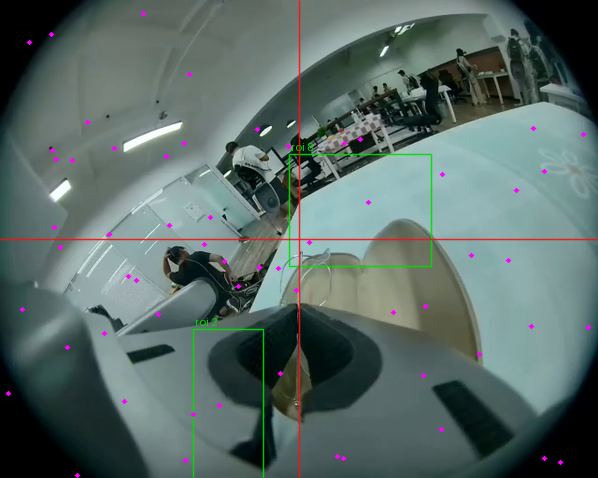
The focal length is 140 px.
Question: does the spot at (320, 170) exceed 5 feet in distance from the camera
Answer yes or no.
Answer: yes

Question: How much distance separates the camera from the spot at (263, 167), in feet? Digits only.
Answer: 5.7

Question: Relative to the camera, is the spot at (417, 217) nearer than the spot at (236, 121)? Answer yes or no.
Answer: yes

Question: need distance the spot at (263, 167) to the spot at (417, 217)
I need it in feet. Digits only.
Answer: 6.3

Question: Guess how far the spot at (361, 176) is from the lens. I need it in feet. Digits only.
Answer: 1.2

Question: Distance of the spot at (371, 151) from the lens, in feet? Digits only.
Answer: 7.7

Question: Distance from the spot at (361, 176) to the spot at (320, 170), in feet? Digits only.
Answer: 7.1

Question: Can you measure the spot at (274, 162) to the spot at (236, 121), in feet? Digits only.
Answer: 5.5

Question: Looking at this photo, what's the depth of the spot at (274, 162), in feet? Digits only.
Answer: 7.3

